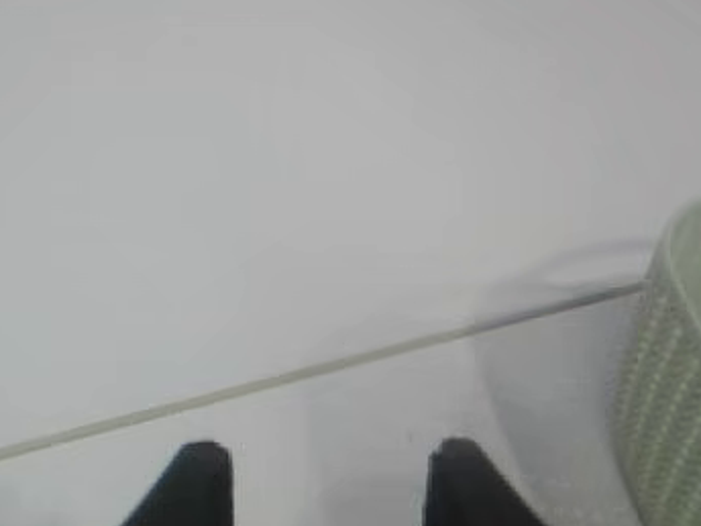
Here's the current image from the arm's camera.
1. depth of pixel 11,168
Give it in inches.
Looks like 16.3 in.
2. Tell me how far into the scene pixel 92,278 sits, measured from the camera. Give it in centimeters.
37.8 cm or so.
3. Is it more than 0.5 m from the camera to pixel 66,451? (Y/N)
N
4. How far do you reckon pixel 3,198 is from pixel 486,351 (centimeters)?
Around 20.1 cm, point to point.
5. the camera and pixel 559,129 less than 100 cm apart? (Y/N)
Y
